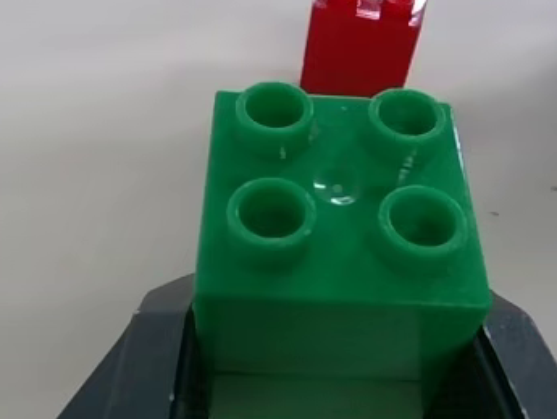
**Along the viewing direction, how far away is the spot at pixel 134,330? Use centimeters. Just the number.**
7.5

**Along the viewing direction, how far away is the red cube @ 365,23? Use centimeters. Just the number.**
18.8

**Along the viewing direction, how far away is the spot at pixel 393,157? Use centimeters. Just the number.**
8.2

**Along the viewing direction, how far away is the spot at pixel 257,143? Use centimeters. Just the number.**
8.2

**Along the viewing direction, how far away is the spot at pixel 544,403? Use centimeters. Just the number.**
6.5

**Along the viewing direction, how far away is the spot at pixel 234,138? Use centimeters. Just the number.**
8.6

